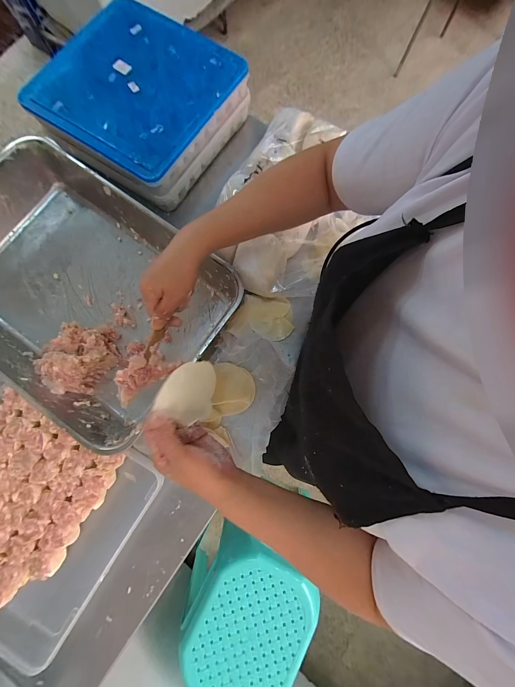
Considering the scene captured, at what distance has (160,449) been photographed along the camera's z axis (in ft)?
0.992

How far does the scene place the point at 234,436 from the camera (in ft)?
1.486

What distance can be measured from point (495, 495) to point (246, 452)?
35.3cm

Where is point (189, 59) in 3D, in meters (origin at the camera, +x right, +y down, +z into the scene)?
(-0.116, -0.495, 0.492)

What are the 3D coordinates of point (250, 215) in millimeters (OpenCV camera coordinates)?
(-7, -154, 333)

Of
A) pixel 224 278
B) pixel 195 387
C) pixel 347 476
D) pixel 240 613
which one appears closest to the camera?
pixel 347 476

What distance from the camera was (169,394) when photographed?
0.300 m

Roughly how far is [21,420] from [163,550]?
304mm

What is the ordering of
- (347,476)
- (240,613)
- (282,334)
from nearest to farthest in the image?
(347,476) → (282,334) → (240,613)

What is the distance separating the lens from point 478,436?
151 mm

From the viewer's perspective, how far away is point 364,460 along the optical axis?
0.608 feet

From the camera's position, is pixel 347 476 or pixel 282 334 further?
pixel 282 334

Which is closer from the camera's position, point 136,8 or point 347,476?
point 347,476

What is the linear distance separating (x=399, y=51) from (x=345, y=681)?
10.664ft

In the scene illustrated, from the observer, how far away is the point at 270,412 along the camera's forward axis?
43.1 centimetres

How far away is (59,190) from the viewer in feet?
1.760

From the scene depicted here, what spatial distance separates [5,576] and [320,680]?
1296 millimetres

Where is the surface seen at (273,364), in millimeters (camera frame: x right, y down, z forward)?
(28, 36, 448)

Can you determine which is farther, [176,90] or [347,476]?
[176,90]

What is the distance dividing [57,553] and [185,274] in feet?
1.465

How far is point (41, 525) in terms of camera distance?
0.402 meters

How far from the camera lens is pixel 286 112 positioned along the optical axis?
484mm

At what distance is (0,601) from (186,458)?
1.261ft
